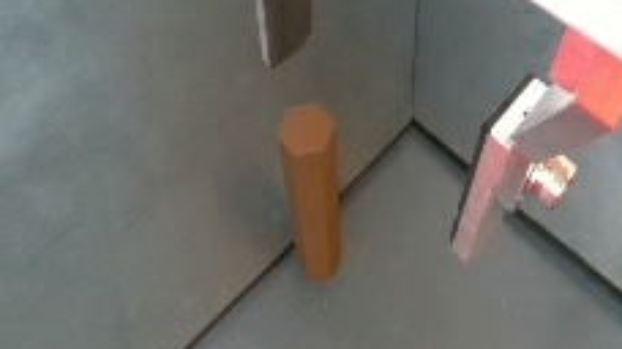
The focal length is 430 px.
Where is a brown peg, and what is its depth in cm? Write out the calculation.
Location: (306, 134)
Opposite edges: (287, 193), (336, 190)
Span in the image = √((336 - 287)² + (193 - 190)²) = 49 px
Physical span ≈ 3.0 cm
Depth = focal length · physical span / span in the image = 430 · 3.0 / 49 = 26.3 cm
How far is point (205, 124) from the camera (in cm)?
28.7
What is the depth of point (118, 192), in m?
0.262
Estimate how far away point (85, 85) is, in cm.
25.2
